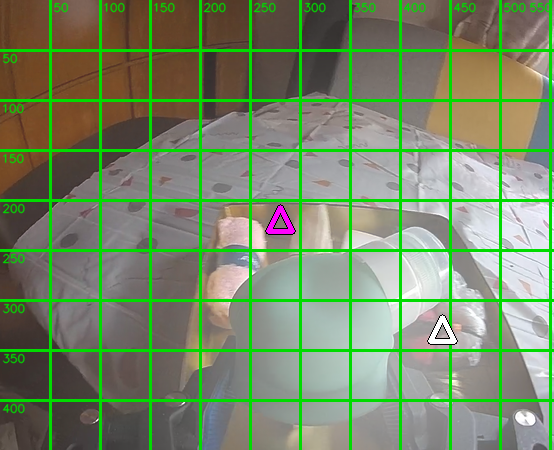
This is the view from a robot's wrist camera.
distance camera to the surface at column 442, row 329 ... 8.5 in.
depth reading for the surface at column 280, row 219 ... 13.8 in.
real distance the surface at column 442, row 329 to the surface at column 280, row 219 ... 8.4 in.
